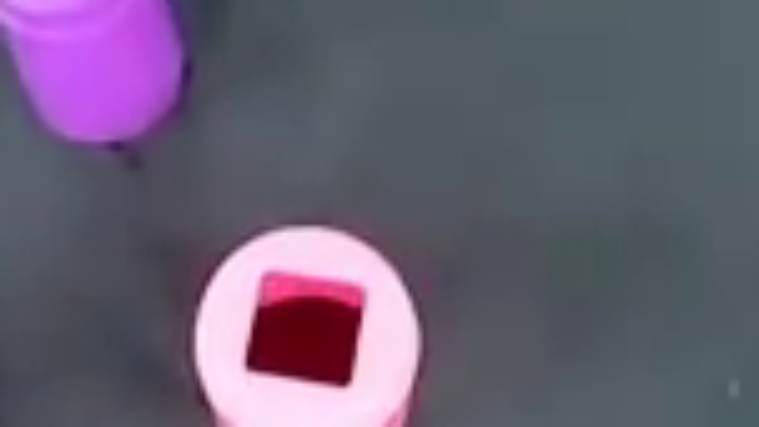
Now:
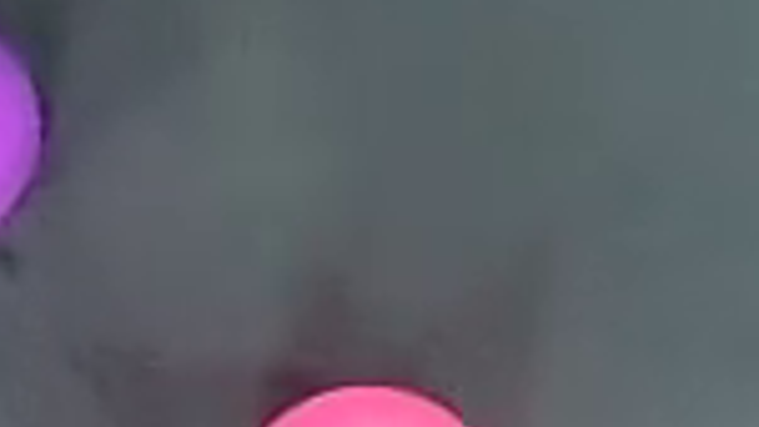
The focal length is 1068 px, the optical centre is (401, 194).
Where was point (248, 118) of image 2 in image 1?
[329, 108]
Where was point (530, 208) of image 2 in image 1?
[511, 203]
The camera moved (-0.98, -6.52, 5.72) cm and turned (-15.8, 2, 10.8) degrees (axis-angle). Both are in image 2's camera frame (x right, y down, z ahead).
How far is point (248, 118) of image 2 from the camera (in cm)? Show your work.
Match in image 1: (329, 108)
Lens distortion: small
With the camera's turn undone = (329, 108) rotated by (15.8, -2, -10.8) degrees = (241, -182)
Parallax in y = -182 − 118 = -300 px
Pixels from centre = -182 − 194 = -376 px
Depth = (focal length × move down − pixels from centre × move ahead) / parallax = (1068 × (-6.52) − (-376) × 5.72) / (-300) = (-6963.36 − (-2150.72)) / (-300) = -4812.64 / (-300) = 16.0 cm
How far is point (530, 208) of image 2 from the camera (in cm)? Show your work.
Match in image 1: (511, 203)
Lens distortion: small
With the camera's turn undone = (511, 203) rotated by (15.8, -2, -10.8) degrees = (448, -115)
Parallax in y = -115 − 208 = -323 px
Pixels from centre = -115 − 194 = -309 px
Depth = (focal length × move down − pixels from centre × move ahead) / parallax = (1068 × (-6.52) − (-309) × 5.72) / (-323) = (-6963.36 − (-1767.48)) / (-323) = -5195.88 / (-323) = 16.1 cm
